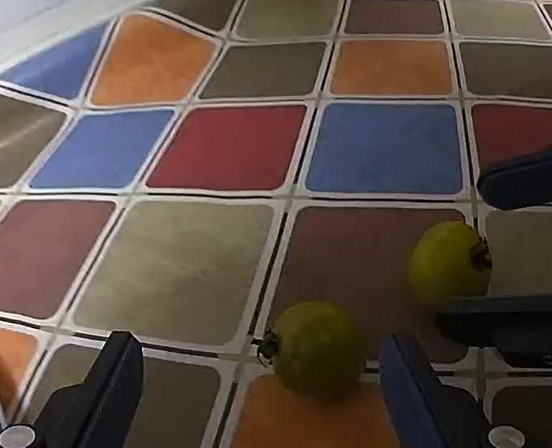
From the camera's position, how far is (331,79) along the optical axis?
27.3 cm

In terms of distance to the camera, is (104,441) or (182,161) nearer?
(104,441)

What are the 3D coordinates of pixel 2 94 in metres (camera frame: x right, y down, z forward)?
(-0.166, -0.079, 0.266)

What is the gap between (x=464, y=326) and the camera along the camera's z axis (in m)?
0.129

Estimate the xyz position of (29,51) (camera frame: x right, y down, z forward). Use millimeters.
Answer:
(-156, -110, 278)

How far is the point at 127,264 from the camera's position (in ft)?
0.645

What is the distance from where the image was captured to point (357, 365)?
13.9 centimetres

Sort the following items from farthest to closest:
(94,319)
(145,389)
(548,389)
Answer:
(94,319), (145,389), (548,389)

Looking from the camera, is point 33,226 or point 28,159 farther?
point 28,159

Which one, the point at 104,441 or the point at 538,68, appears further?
the point at 538,68

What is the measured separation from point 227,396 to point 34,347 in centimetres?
8.1

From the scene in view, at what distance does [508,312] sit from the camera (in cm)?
11.5

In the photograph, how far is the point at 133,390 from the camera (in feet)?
0.351

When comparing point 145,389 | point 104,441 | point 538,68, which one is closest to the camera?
point 104,441

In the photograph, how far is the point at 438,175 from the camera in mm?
206

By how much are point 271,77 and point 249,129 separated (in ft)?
0.175

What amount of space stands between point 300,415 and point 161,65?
0.801ft

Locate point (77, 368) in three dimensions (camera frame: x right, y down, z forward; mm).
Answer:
(-70, 52, 164)

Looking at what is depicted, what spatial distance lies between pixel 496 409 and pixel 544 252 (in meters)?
0.067

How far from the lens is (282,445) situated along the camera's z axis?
0.136 metres

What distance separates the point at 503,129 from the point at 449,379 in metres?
0.134

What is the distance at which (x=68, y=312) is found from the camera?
18.3 centimetres

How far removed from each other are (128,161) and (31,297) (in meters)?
0.088
